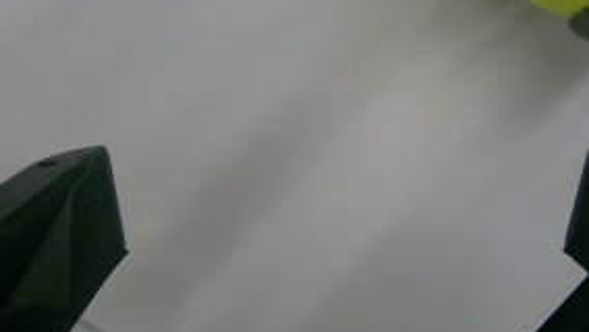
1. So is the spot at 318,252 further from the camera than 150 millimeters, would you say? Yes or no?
yes
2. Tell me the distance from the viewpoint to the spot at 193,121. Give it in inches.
approximately 7.2 inches
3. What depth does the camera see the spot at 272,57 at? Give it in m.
approximately 0.182 meters
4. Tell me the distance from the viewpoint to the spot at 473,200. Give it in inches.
approximately 7.8 inches
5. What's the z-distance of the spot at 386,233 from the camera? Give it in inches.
approximately 7.7 inches
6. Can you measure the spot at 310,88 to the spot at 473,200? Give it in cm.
approximately 8.9 centimeters
